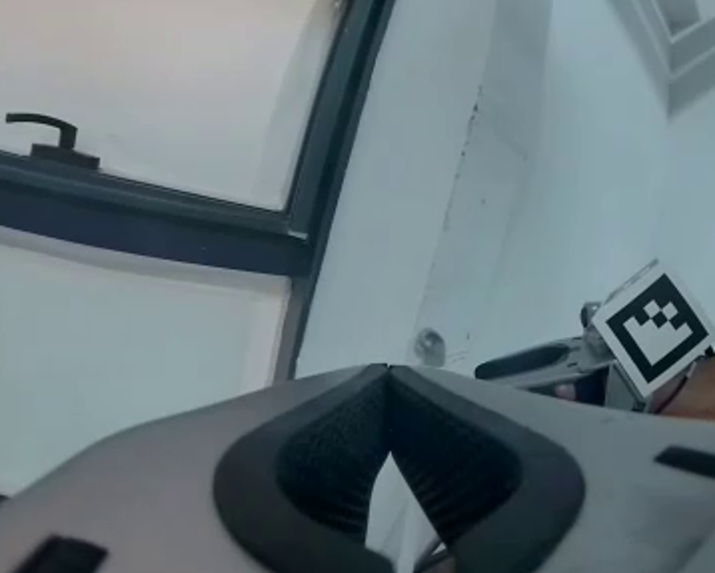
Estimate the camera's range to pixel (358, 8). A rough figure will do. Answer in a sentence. It's about 391 mm away.
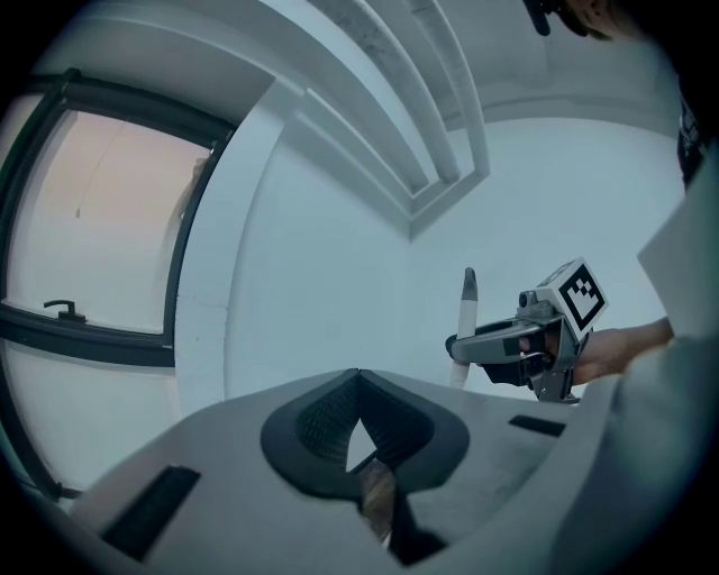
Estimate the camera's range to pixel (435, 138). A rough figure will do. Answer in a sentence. It's about 658 mm away.
